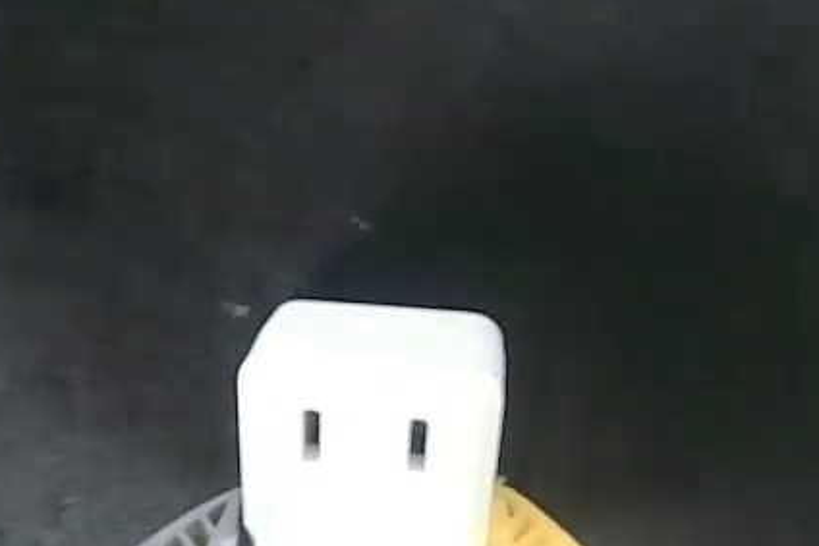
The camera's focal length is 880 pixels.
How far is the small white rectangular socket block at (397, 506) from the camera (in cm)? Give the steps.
Physical size ≈ 3.1 cm
Opposite edges: (242, 496), (488, 512)
Size in pixels = sqrt((488 - 242)^2 + (512 - 496)^2) = 247 px
Depth = focal length * physical size / size in pixels = 880 * 3.1 / 247 = 11.0 cm
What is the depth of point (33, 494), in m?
0.146
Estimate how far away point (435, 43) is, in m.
0.115
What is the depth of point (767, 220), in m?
0.117
